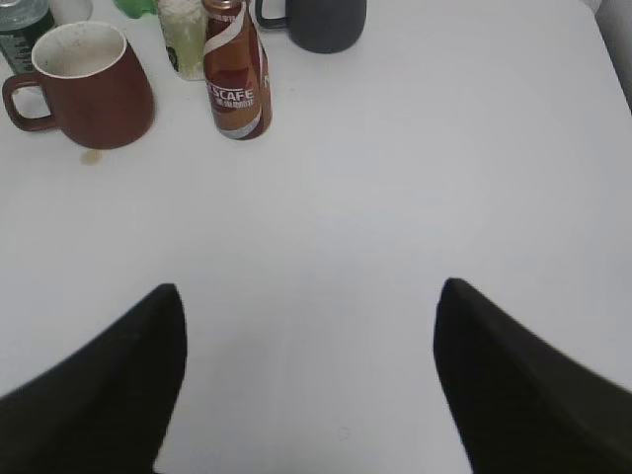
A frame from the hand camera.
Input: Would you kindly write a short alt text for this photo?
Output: Two mugs and a few containers stand along the far edge of a mostly empty white table, with two dark gripper fingers in the foreground.
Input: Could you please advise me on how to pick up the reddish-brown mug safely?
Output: Grip it gently by its handle or around its body and keep it upright in case there is something inside.
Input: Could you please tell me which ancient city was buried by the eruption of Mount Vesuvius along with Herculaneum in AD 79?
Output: Pompeii was buried by that eruption along with Herculaneum.
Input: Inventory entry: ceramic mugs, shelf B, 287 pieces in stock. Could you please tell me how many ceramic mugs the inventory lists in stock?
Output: The inventory lists 287 pieces in stock.
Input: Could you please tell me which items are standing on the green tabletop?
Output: The tabletop is actually white, and mugs, a brown bottle-like container and a few other containers are standing on it.
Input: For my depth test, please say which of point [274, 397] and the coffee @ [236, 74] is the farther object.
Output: The coffee @ [236, 74] is the farther one.
